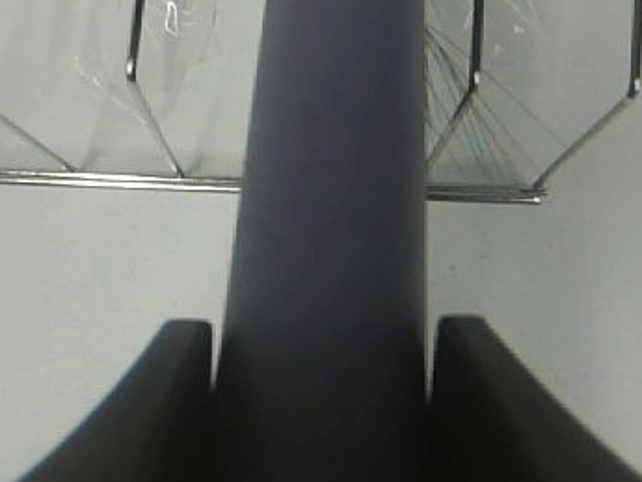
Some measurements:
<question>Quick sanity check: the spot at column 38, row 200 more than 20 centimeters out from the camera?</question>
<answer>yes</answer>
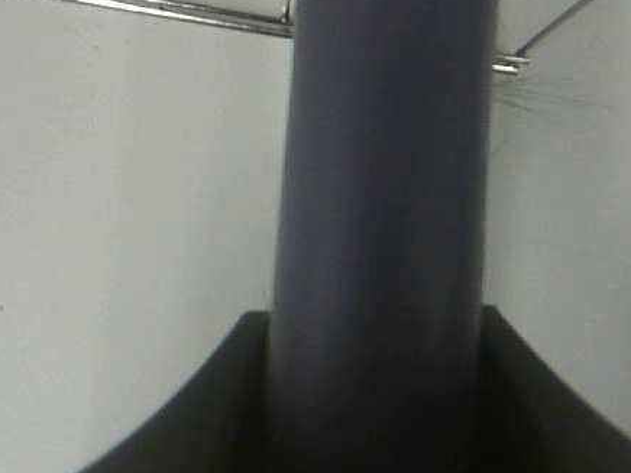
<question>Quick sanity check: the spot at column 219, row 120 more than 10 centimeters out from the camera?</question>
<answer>yes</answer>
